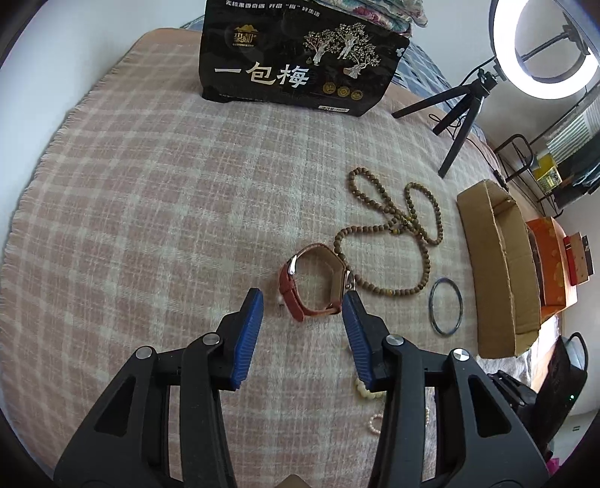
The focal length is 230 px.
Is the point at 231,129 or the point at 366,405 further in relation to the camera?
the point at 231,129

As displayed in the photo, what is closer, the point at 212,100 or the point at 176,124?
the point at 176,124

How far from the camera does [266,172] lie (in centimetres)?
21.9

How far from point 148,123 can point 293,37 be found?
186mm

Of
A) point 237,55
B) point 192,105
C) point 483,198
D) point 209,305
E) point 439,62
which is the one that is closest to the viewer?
point 209,305

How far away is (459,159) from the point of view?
14.87 inches

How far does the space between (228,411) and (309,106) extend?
345mm

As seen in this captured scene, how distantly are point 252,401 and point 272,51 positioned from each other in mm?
336

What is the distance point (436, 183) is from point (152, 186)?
373 millimetres

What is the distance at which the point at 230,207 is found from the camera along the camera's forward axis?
0.639 ft

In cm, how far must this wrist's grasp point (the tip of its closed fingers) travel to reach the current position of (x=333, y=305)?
6.4

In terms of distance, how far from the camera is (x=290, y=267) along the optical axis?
172mm

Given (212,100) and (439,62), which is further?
(439,62)

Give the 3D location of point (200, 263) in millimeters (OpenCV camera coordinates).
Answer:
(-80, 21, 171)

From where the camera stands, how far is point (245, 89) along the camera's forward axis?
0.23 metres

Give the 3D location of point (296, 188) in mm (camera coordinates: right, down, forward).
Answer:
(-4, -47, 223)

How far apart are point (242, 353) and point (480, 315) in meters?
0.32

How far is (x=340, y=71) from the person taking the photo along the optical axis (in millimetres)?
227

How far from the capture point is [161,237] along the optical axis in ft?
0.55

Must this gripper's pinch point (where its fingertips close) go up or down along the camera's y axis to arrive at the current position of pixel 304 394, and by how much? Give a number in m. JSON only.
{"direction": "down", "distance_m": 0.095}

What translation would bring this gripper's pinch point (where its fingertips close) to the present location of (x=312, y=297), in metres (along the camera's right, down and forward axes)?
(0.010, 0.016, 0.059)

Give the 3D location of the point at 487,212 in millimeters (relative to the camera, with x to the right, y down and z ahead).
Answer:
(255, -33, 238)

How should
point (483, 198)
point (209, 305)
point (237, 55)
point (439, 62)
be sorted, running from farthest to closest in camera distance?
1. point (439, 62)
2. point (483, 198)
3. point (237, 55)
4. point (209, 305)

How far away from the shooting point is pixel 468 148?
425mm

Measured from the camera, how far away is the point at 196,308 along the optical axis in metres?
0.16

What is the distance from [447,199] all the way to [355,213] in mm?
186

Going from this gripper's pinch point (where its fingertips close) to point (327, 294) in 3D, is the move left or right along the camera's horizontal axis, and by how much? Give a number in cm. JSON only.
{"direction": "right", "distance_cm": 2.4}
